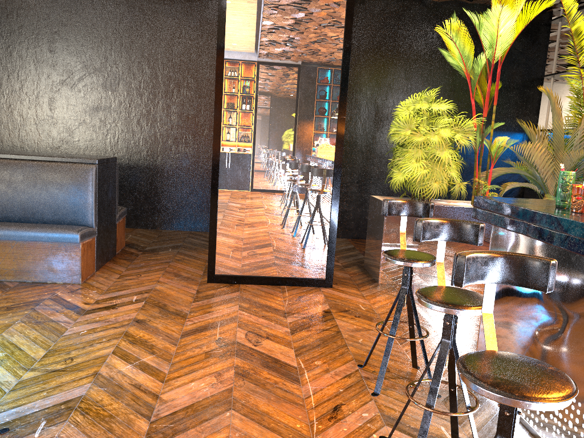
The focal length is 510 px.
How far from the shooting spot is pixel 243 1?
4645 millimetres

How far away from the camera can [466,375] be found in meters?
1.44

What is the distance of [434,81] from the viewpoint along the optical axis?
763 cm

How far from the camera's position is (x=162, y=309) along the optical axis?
13.6 feet

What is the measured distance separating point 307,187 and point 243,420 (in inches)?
108

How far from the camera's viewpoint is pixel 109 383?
2880 mm

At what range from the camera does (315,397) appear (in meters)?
2.87

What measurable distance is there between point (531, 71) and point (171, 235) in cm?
596

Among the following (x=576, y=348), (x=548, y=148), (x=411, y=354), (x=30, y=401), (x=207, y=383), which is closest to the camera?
(x=576, y=348)

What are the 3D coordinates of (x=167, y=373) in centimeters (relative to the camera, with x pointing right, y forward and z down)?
(-75, 304, 93)

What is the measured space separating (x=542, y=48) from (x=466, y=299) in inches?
275

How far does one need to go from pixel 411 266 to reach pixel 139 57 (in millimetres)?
5806

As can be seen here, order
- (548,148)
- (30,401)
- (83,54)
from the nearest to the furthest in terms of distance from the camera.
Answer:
(30,401)
(548,148)
(83,54)

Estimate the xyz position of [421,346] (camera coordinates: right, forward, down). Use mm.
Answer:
(770, 3003, 757)

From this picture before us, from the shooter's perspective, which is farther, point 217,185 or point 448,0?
point 448,0

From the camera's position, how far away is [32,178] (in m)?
4.84

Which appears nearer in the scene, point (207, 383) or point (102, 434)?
point (102, 434)

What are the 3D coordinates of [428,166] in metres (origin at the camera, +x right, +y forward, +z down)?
(1.39, 5.16, -0.54)

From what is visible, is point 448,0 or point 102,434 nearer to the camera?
point 102,434

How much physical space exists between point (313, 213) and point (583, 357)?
3.02 m

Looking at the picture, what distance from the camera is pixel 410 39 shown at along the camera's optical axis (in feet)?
24.6

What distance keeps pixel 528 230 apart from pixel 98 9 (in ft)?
22.0

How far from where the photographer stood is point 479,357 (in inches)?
60.4
